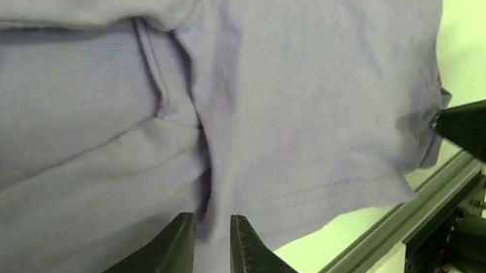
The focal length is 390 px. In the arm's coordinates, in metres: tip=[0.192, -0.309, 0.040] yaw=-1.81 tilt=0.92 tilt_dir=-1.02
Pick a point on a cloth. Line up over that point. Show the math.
Cloth: at (113, 87)
Where the gripper would land: (172, 206)
Offset right in the image ≈ -0.024 m
Offset up in the image ≈ 0.051 m
Image right, in the arm's axes = (cos(yaw), sin(yaw)) = (cos(-1.81), sin(-1.81)) = (-0.237, -0.972)
Image up, in the arm's axes = (-sin(yaw), cos(yaw)) = (0.972, -0.237)
Move = offset right * image right + offset up * image up = -0.024 * (-0.237, -0.972) + 0.051 * (0.972, -0.237) = (0.055, 0.011) m
New position = tip + move = (0.192, -0.309) + (0.055, 0.011) = (0.247, -0.298) m
Distance to move = sqrt(0.055^2 + 0.011^2) = 0.056 m
Lined up already (within 0.02 m)? 0.056 >= 0.02, so no
